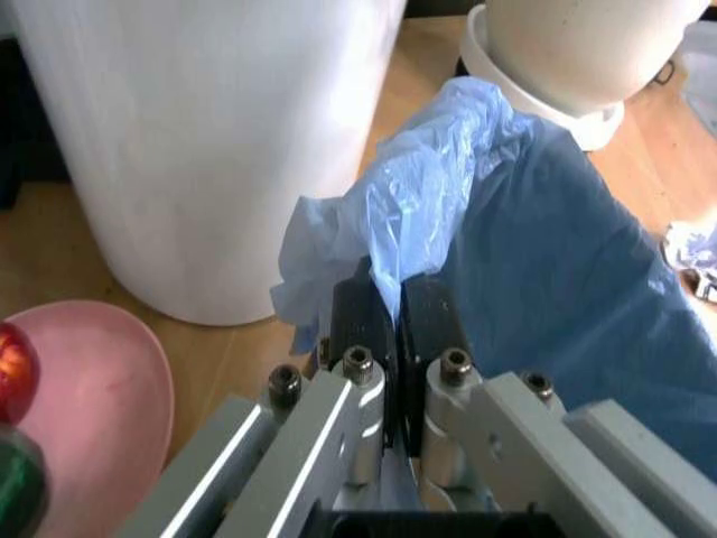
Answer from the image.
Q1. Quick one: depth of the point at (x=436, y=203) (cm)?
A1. 13.4 cm

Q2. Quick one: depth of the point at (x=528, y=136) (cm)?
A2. 18.9 cm

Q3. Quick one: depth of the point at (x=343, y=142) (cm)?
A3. 34.7 cm

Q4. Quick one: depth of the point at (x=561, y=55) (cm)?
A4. 67.1 cm

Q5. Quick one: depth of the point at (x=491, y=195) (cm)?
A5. 20.2 cm

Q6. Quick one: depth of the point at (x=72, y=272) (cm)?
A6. 43.0 cm

